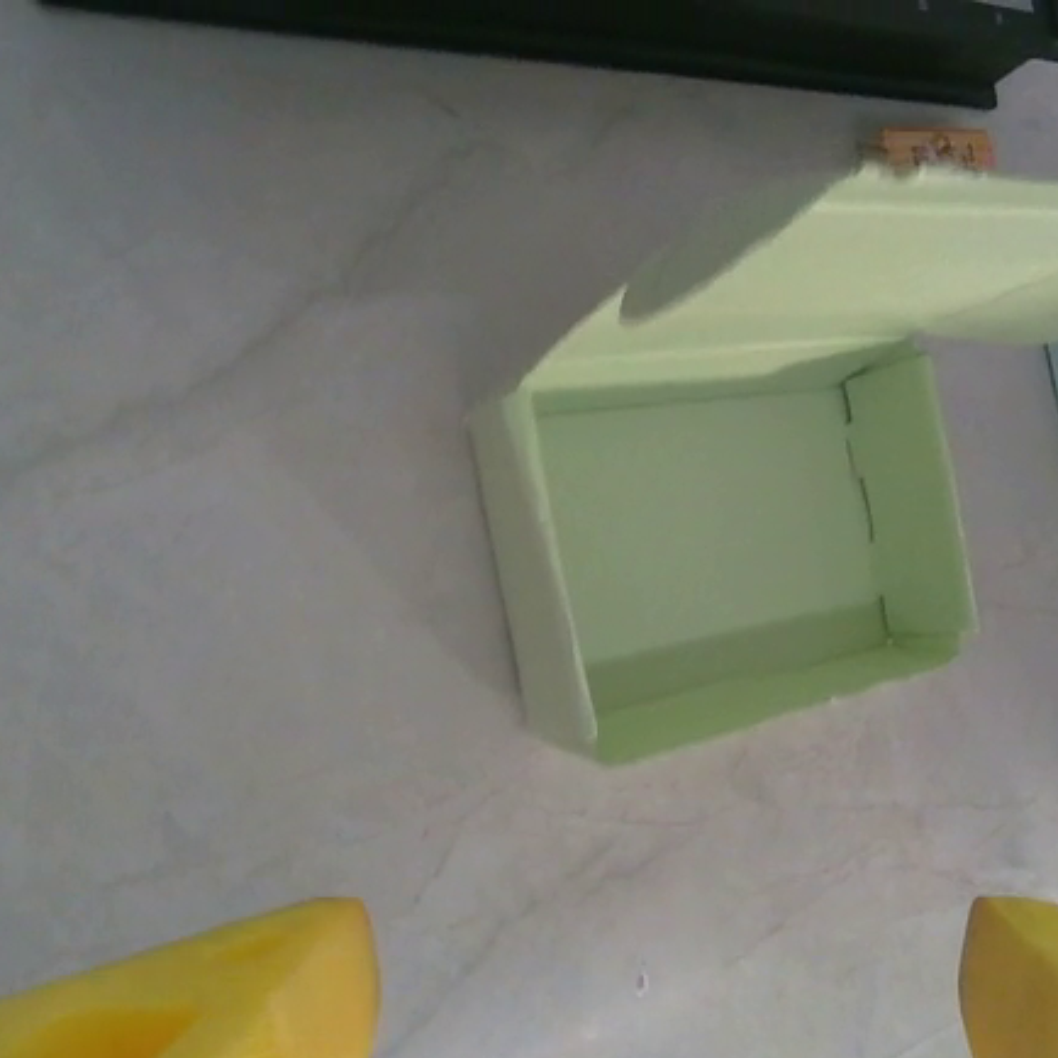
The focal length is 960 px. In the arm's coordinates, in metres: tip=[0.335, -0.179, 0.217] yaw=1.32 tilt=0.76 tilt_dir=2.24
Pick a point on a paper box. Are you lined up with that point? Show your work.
Paper box: pixel (715, 474)
Where the gripper would land if lowered straight down: (306, 794)
Gap right in the picture: about 0.131 m
Gap up in the picture: about 0.104 m
Picture right, in the arm's axes = (cos(yaw), sin(yaw)) = (cos(1.32), sin(1.32)) = (0.248, 0.969)
Picture up, in the arm's axes = (-sin(yaw), cos(yaw)) = (-0.969, 0.248)
Move = gap right * picture right + gap up * picture up = 0.131 * (0.248, 0.969) + 0.104 * (-0.969, 0.248) = (-0.068, 0.153) m
New position = tip + move = (0.335, -0.179) + (-0.068, 0.153) = (0.267, -0.026) m
Length of the move = sqrt((-0.068)^2 + 0.153^2) = 0.167 m
Lined up (within 0.02 m)? 0.167 >= 0.02, so no
